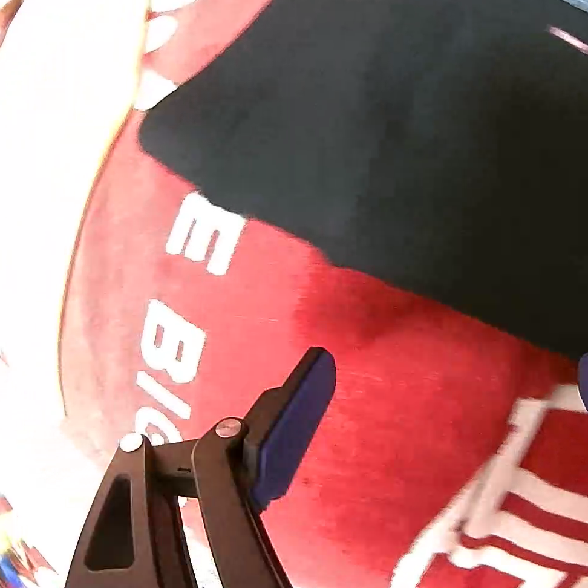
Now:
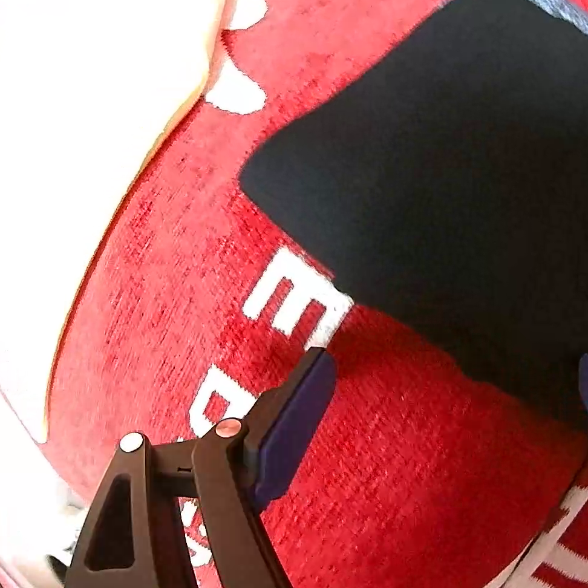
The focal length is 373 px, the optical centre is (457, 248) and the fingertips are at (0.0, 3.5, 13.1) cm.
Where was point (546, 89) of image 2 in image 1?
[382, 12]
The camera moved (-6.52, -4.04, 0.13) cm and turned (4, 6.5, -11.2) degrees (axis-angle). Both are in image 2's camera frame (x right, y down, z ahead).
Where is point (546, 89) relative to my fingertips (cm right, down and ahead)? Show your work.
Match in image 1: (382, 12)
Lens distortion: significant, but it mostly cancels in the depth
Without the rotation = (382, 12) rotated by (-4, -6.5, 11.2) degrees = (386, 28)
Parallax in x = 386 - 546 = -160 px
Pixels from centre = 386 - 457 = -71 px
Depth = (focal length · move right - pixels from centre · move ahead) / parallax = (373 · (-6.52) - (-71) · 0.13) / (-160) = (-2431.96 - (-9.23)) / (-160) = -2422.73 / (-160) = 15.1 cm
Right of the camera ≈ 4.0 cm
Down from the camera ≈ -7.0 cm
Offset = (right, down, depth) - fingertips = (4.0, -7.0, 15.1) - (0.0, 3.5, 13.1) = (4.0, -10.5, 2.0) cm
Between the fingers? no
